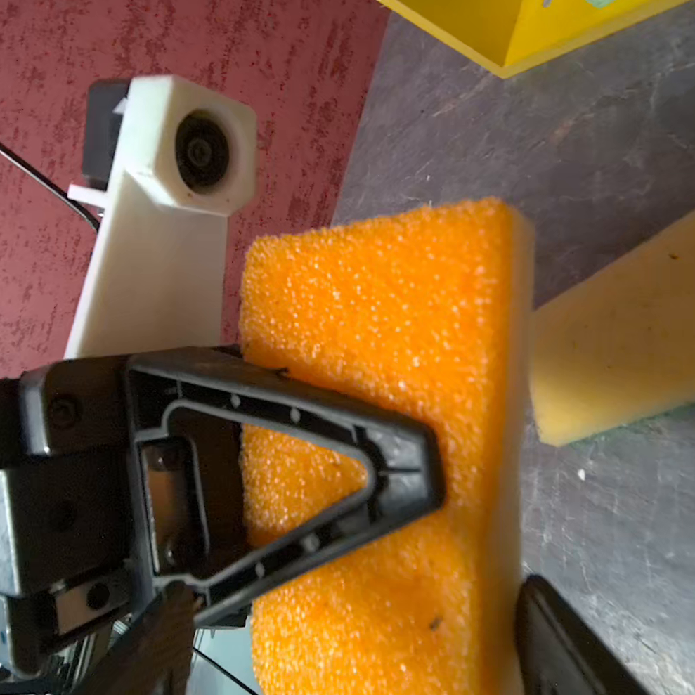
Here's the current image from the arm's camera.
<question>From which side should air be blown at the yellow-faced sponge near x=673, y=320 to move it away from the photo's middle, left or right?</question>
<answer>left</answer>
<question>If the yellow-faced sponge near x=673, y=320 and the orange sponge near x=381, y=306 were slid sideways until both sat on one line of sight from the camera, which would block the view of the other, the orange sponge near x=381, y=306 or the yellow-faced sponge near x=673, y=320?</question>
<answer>the orange sponge</answer>
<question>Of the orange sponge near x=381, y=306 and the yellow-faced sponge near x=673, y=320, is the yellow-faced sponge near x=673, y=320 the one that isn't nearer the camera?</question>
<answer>yes</answer>
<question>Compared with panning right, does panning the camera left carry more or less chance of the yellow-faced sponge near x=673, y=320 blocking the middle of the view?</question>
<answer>less</answer>
